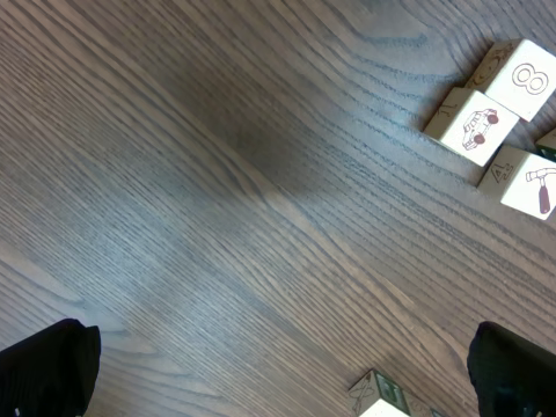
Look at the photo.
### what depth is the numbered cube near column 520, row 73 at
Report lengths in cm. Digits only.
18.5

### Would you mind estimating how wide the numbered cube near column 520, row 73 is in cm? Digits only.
3.8

